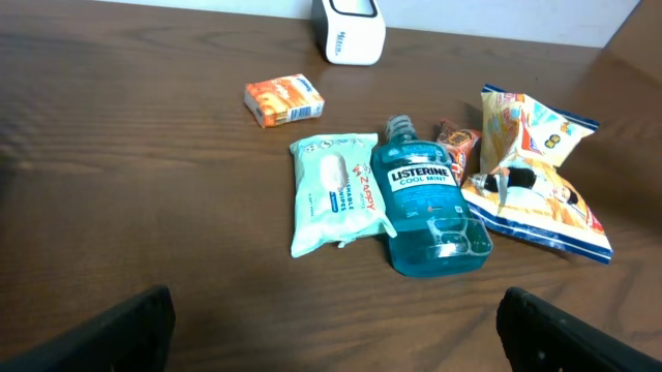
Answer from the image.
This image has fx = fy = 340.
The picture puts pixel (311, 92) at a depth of 0.374m.
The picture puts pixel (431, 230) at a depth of 0.257m.
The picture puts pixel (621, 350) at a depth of 0.061m.
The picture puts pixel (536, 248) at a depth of 0.322m.
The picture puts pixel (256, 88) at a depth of 0.359m.
